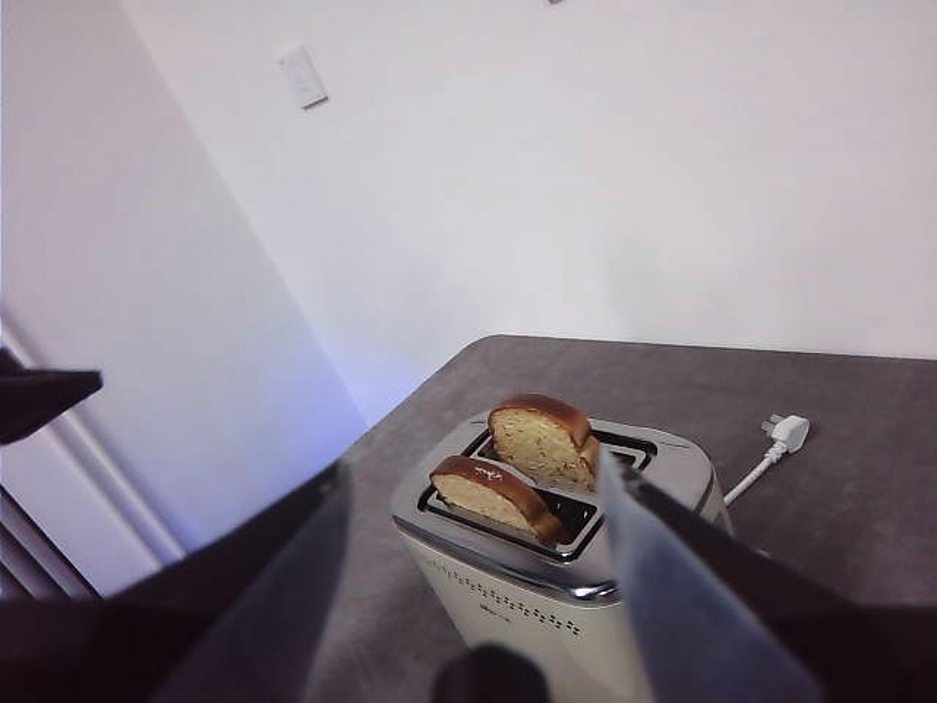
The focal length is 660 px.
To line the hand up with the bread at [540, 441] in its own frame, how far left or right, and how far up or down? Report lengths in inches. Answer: 1.9 in right, then 7.1 in down
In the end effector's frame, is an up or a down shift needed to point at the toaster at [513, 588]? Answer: down
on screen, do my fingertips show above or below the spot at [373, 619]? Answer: above
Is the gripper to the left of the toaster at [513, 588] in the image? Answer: yep
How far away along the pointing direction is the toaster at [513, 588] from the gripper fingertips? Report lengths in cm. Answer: 23.6 cm
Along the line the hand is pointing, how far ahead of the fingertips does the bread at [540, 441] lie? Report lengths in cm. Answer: 33.8 cm
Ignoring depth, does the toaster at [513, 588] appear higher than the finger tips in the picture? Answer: nope
